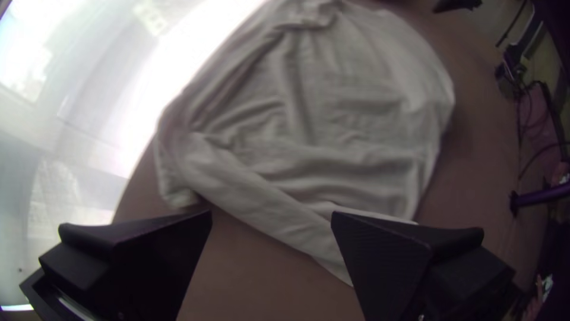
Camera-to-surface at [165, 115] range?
0.332 meters or so.
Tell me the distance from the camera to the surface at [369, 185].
0.256 meters from the camera.
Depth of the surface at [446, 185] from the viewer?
About 0.239 meters from the camera.
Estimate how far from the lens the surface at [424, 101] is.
Estimated at 0.249 meters.
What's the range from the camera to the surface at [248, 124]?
I'd say 0.303 meters.
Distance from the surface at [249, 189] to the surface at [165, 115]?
Estimated: 0.221 meters.
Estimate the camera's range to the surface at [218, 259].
Close to 0.264 meters.
